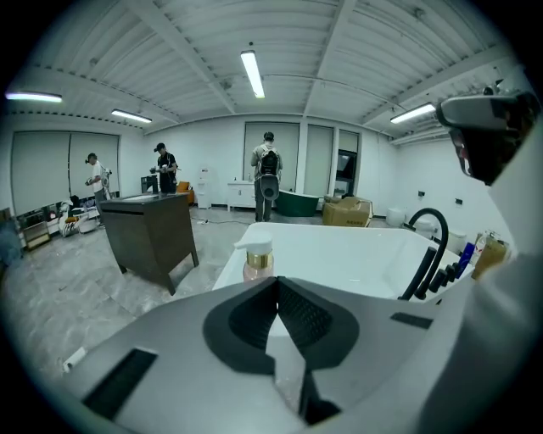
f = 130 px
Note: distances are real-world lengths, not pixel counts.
**Question:** What distance is there between the point at (380, 290) and the point at (214, 272)?
**Answer:** 1.26 metres

**Question:** depth check: the point at (334, 213) beyond the point at (214, 272)?
**Answer:** yes

**Question:** I want to know how far the point at (362, 178) is from the camera.
**Answer:** 3.15 metres

**Question:** Find the difference in distance from the camera, the point at (186, 138) versus the point at (366, 289).
**Answer:** 2.69 metres

**Question:** distance camera the point at (335, 186)
**Answer:** 3.56 metres

